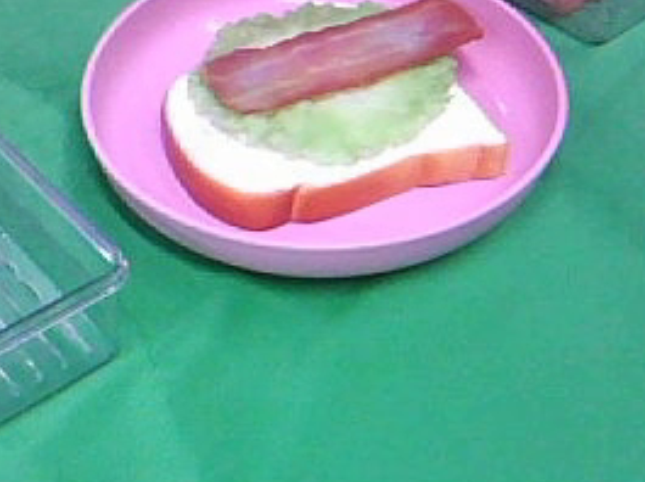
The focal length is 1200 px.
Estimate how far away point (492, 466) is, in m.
0.430
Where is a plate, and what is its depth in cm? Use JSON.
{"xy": [161, 35], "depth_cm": 57.4}
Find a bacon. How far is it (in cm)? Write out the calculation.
Position in the image: (351, 54)
Edge pixels: (212, 92), (472, 19)
Span in pixels = √((472 - 212)² + (92 - 19)²) = 270 px
Real span ≈ 12.6 cm
Depth = focal length · real span / span in pixels = 1200 · 12.6 / 270 = 56.0 cm
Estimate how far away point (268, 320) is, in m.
0.478
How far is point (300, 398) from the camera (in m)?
0.452
